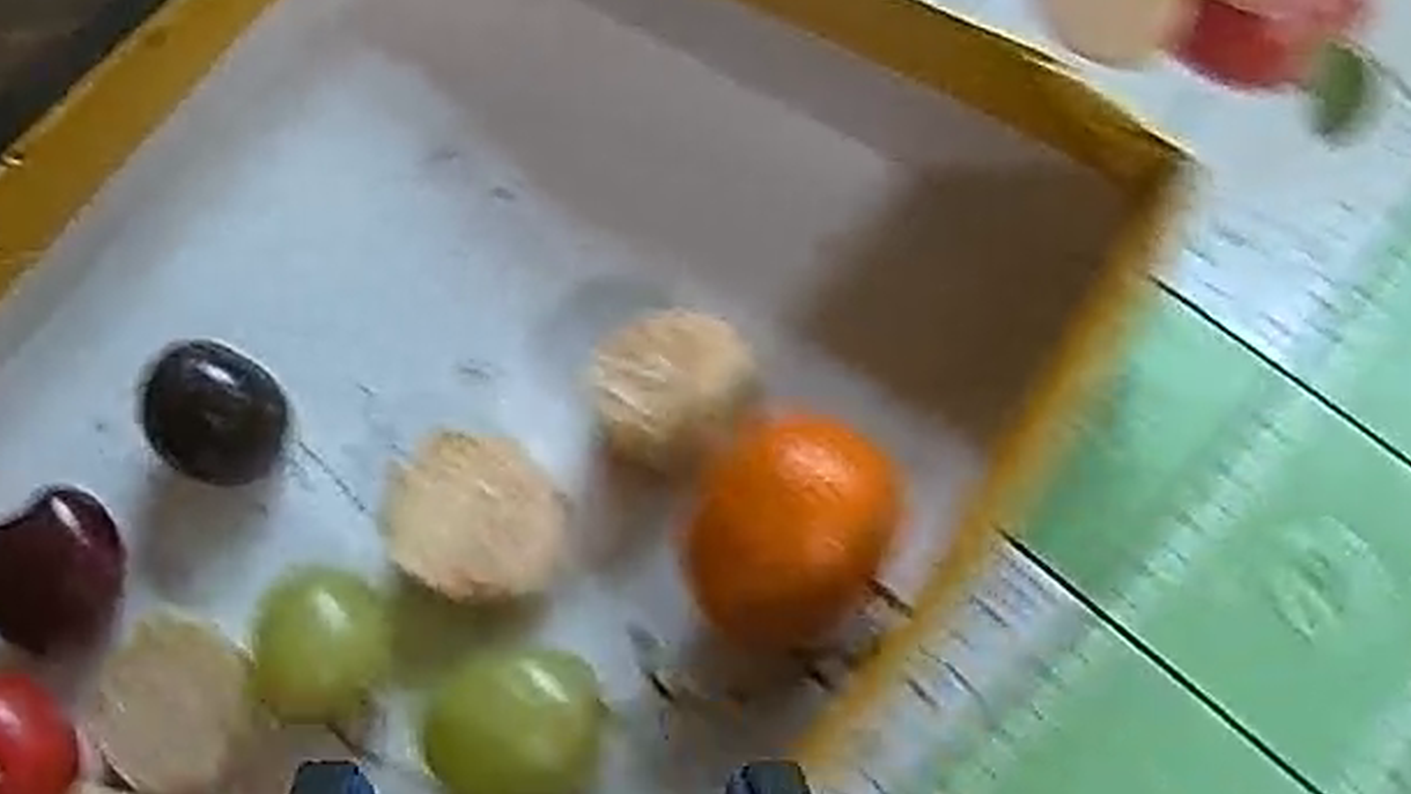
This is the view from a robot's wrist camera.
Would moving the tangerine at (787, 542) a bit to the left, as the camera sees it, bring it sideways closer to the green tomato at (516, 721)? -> Yes
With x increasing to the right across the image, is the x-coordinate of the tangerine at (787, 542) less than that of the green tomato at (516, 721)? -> No
